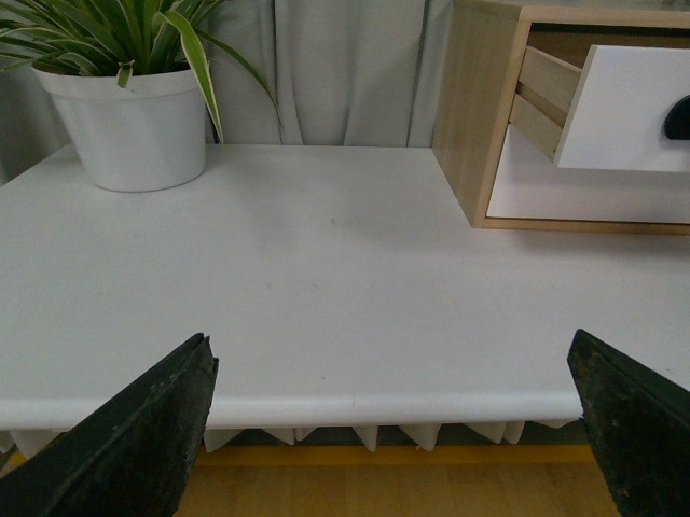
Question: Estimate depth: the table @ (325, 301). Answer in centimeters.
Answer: 35.6

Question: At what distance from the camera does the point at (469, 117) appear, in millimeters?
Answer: 490

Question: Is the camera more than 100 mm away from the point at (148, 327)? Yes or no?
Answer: Yes.

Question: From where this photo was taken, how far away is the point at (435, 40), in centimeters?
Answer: 59.5

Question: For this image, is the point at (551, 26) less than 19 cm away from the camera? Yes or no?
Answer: No.

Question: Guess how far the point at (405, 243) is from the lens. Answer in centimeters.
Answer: 44.0

